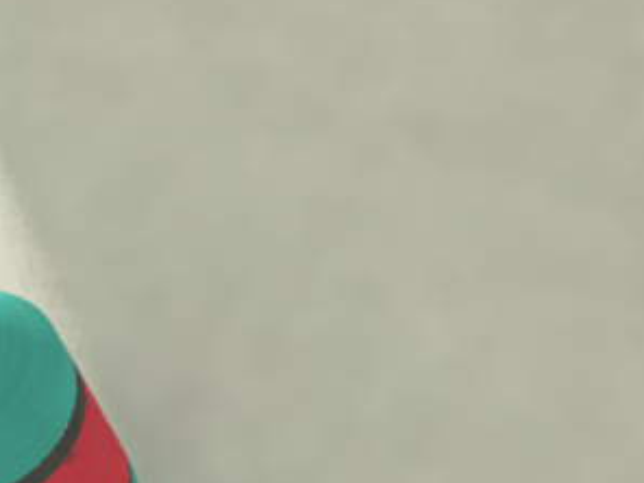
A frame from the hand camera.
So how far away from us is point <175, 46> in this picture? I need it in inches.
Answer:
roughly 21.7 inches
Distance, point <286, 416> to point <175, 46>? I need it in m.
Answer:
roughly 0.271 metres
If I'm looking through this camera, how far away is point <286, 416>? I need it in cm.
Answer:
roughly 39.7 centimetres
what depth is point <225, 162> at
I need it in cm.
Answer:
roughly 49.1 centimetres
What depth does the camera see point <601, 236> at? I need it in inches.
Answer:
roughly 17.8 inches
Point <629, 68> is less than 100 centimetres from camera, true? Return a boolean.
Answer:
true
